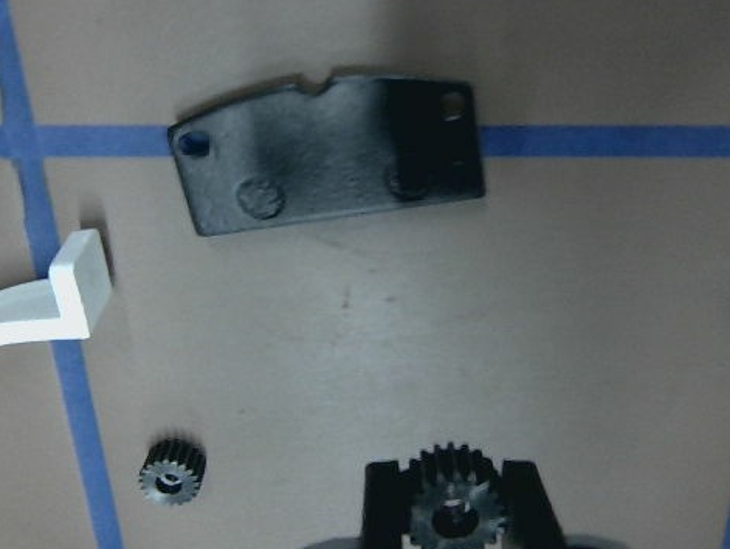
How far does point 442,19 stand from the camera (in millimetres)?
194

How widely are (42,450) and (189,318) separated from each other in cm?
7.7

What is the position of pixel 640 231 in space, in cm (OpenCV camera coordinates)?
(8.6, -1.3, 22.0)

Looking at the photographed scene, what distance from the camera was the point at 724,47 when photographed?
19.6 cm

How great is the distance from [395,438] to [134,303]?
0.099 metres

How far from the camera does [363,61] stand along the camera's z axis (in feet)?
0.653

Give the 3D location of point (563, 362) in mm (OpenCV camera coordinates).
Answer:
(67, 29, 240)

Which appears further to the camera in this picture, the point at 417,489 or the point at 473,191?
the point at 473,191

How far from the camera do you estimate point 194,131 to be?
0.652 feet

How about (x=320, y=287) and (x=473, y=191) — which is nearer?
(x=473, y=191)

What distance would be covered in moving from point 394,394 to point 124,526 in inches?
4.50

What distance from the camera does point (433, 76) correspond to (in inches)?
7.85

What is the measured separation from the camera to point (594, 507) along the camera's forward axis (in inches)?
10.51

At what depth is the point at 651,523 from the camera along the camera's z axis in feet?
0.886

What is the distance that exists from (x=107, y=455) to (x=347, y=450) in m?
0.084

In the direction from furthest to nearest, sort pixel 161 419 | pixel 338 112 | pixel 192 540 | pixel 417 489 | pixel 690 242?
pixel 192 540 → pixel 161 419 → pixel 690 242 → pixel 338 112 → pixel 417 489

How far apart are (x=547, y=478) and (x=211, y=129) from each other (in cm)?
16.9

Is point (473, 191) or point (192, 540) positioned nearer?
point (473, 191)

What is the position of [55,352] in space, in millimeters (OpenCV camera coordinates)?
(-101, 26, 241)

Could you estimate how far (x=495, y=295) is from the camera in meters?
0.230

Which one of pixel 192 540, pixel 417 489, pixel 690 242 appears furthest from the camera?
pixel 192 540

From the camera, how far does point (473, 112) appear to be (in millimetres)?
197

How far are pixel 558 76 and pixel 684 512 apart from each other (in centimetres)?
17.2
